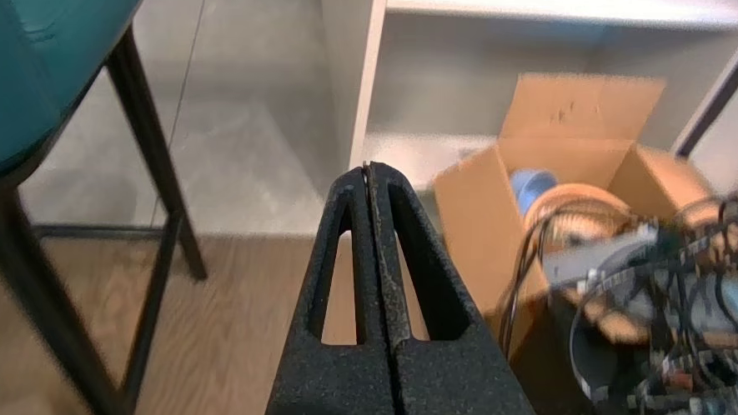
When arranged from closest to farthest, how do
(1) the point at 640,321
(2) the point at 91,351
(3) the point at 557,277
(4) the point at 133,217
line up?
(2) the point at 91,351 < (1) the point at 640,321 < (3) the point at 557,277 < (4) the point at 133,217

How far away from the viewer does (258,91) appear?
1.337 metres

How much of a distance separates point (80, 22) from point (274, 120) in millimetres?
924

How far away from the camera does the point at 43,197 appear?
99.6cm

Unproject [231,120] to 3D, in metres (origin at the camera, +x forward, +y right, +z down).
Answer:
(1.243, -0.330, -0.207)

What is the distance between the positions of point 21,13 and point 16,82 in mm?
57

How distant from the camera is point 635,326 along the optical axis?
604 millimetres

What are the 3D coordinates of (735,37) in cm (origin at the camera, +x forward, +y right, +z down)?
(85.4, 55.7, -25.9)

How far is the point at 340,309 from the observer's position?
908 mm

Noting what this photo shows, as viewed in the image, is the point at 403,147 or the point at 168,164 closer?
the point at 168,164

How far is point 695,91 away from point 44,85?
0.974 m

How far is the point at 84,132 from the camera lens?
1145 millimetres

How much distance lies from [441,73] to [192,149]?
586 millimetres

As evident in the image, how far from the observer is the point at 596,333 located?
627mm

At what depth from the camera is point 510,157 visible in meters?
0.946

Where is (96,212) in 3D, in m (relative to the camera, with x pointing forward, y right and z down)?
(0.989, -0.528, 0.009)

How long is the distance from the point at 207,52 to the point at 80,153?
19.32 inches

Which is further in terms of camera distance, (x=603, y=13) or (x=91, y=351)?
(x=603, y=13)

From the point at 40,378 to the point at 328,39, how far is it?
1.013 m

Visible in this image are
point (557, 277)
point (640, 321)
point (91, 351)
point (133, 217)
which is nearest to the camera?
point (91, 351)

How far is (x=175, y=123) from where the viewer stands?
3.958ft

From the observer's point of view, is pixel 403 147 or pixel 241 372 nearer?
pixel 241 372

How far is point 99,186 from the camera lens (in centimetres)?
103.8
